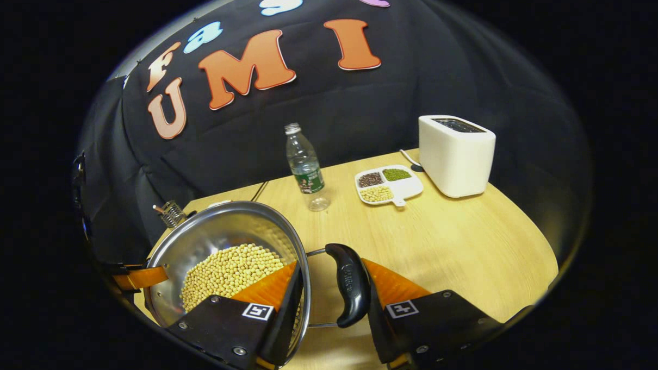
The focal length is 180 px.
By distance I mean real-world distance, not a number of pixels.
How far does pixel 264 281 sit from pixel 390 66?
2.373 feet

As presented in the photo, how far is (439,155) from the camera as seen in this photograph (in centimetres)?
30.9

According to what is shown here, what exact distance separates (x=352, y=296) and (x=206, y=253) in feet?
0.792

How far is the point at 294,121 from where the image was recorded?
57.6 cm

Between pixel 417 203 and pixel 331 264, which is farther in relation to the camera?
pixel 417 203

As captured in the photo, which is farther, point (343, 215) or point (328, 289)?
point (343, 215)

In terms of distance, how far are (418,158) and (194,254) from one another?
0.619m

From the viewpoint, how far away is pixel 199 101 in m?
0.463

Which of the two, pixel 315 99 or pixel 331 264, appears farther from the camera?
pixel 315 99

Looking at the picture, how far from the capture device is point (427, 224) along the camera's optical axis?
0.286m

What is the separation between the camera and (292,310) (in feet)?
0.235

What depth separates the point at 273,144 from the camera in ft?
2.010

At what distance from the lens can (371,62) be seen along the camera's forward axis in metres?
0.457

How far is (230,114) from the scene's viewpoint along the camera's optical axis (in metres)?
0.526

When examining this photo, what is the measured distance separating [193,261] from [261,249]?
125 millimetres

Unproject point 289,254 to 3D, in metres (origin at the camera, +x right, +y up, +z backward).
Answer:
(-0.045, -0.089, -0.180)

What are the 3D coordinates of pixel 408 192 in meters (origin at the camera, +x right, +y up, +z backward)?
(0.177, -0.019, -0.361)

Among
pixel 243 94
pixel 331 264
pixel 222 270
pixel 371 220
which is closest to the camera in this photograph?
pixel 222 270

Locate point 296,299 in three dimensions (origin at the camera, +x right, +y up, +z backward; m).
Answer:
(-0.020, -0.079, -0.083)

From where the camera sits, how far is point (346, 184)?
0.478m

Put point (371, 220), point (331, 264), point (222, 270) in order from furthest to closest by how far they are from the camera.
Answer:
1. point (371, 220)
2. point (331, 264)
3. point (222, 270)

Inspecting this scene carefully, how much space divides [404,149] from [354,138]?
0.220 meters

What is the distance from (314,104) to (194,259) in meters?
0.599
